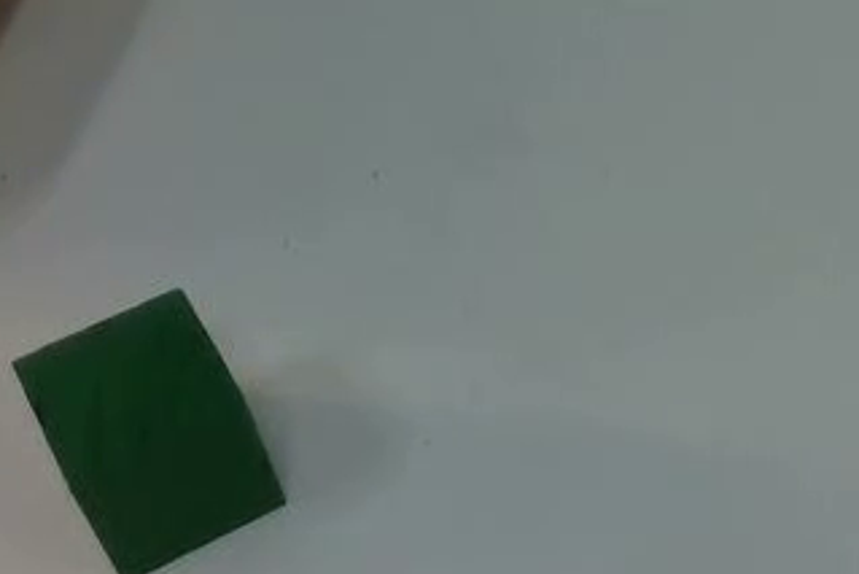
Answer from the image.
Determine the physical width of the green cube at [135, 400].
4.8 cm

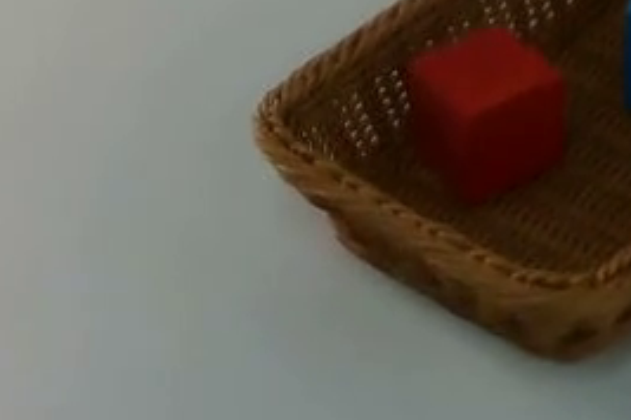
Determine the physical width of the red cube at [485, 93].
7.2 cm

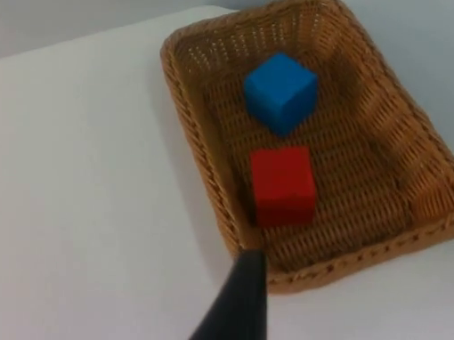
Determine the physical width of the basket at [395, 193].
19.6 cm

